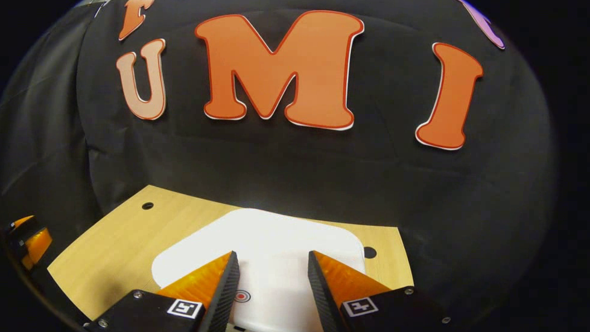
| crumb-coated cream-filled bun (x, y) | no crumb-coated cream-filled bun in view |
| the point at (307, 141) distance from the point at (353, 127) (millimetres) | 104 |
| the table near (105, 258) depth (from camera) (millimetres) | 294 |
| the point at (183, 230) camera distance (millimetres) | 474 |
